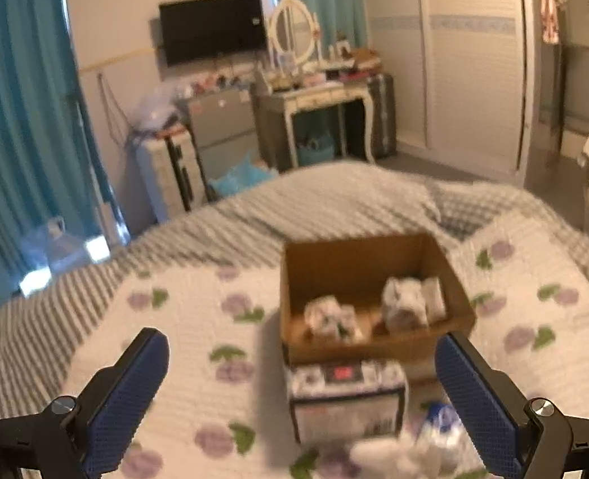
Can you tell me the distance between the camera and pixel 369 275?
1.688 ft

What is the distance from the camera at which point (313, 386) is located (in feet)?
1.014

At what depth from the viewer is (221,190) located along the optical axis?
1.767 metres

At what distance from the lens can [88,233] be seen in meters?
1.976

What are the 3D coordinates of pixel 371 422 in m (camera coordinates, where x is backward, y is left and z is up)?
(-0.305, -0.076, -0.181)

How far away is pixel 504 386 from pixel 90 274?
0.661 meters

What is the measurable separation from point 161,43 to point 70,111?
0.706m

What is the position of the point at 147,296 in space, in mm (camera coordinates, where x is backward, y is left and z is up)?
(-522, 237, -91)

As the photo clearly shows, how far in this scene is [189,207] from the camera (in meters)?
1.931

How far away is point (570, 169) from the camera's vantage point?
7.302ft

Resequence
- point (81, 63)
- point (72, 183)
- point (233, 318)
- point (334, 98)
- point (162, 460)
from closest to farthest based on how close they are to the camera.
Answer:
point (162, 460)
point (233, 318)
point (81, 63)
point (72, 183)
point (334, 98)

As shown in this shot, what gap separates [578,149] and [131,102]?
3599 mm

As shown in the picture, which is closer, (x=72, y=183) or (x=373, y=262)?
(x=373, y=262)

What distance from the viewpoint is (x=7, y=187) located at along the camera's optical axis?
1542mm

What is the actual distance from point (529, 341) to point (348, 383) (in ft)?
0.775

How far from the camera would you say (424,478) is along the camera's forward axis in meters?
0.276

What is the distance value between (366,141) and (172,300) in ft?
7.532

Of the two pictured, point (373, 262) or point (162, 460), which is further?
point (373, 262)

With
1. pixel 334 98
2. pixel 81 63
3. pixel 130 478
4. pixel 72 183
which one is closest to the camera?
pixel 130 478

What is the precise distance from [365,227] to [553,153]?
2794mm

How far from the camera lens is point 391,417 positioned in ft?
0.997

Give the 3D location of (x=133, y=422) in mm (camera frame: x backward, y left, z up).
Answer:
(-81, 46, -52)

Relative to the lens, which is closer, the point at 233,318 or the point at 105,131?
the point at 233,318
